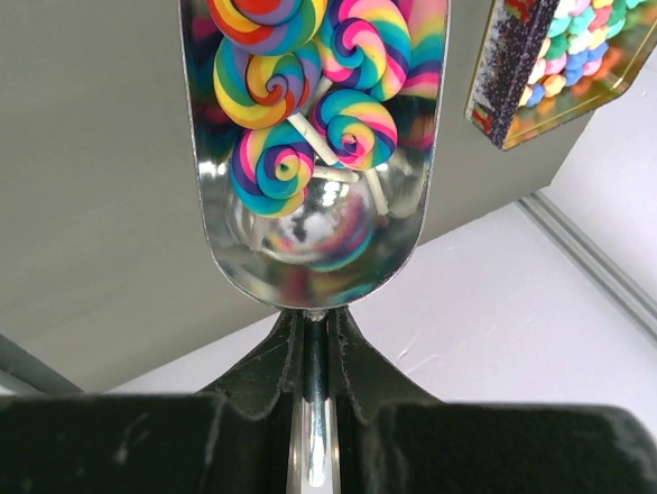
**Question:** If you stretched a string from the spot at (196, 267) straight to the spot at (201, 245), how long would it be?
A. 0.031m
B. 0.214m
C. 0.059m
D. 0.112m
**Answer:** A.

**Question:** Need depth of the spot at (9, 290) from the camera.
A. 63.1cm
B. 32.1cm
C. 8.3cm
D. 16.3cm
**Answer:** B.

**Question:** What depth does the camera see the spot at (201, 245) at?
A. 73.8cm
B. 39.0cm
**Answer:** B.

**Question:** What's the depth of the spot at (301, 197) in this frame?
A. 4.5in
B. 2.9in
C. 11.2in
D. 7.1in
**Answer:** A.

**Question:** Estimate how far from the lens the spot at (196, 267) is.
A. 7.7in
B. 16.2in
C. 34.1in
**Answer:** B.

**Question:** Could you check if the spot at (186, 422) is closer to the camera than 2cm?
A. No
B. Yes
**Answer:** A.

